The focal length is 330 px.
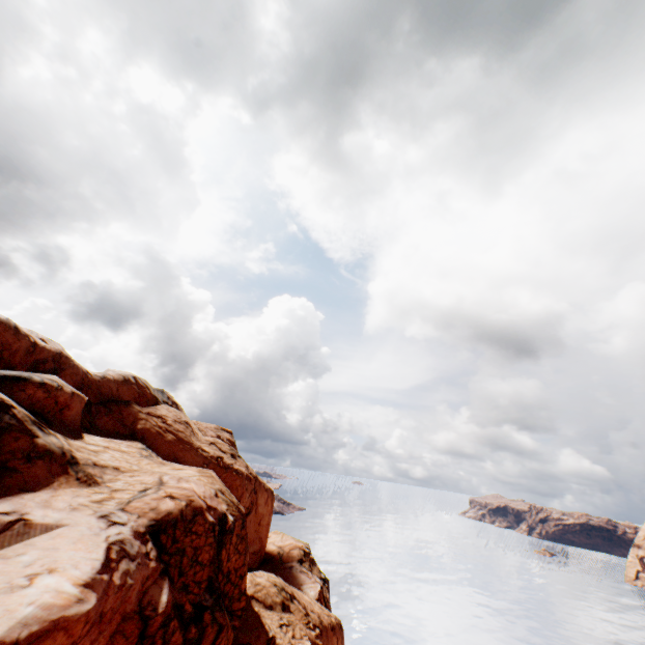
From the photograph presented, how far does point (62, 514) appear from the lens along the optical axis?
13.6 m

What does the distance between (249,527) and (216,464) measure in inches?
386

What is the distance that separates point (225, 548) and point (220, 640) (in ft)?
12.4

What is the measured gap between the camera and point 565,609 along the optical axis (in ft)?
255

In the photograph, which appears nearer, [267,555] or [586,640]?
[267,555]

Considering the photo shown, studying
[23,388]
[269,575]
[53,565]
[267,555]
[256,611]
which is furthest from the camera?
[267,555]

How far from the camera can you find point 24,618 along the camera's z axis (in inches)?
357

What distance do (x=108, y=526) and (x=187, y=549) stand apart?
3562 millimetres

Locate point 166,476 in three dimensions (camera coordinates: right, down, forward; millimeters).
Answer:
(-8962, 8919, 19103)

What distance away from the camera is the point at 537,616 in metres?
71.4

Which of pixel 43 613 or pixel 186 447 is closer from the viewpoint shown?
pixel 43 613

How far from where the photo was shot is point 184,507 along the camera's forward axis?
16453mm

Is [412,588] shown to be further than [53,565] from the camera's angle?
Yes

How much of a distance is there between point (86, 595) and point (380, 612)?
73659mm

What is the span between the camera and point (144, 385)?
32005 millimetres

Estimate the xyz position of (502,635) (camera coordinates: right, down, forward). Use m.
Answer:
(33.23, 57.84, 60.88)

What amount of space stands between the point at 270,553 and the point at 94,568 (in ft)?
113

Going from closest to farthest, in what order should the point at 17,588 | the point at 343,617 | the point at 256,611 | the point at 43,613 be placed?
the point at 43,613, the point at 17,588, the point at 256,611, the point at 343,617

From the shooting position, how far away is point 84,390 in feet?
82.9

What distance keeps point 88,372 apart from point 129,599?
19.4 m

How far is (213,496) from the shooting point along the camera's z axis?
1934cm

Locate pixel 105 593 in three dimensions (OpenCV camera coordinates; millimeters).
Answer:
(-6982, 8760, 10681)

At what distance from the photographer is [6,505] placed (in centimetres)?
1300
